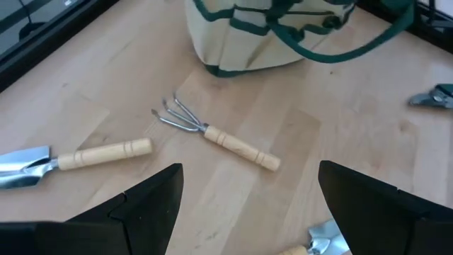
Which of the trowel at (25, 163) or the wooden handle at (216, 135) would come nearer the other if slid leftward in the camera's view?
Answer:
the wooden handle
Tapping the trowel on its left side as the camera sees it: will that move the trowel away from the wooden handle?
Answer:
no
